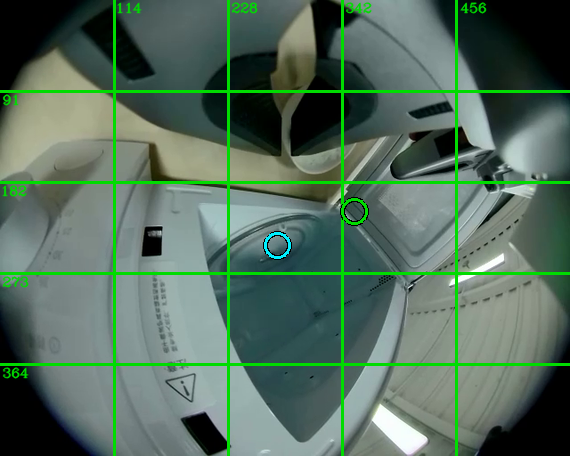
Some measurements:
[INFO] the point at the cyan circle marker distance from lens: 0.25 meters
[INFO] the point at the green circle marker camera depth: 0.28 meters
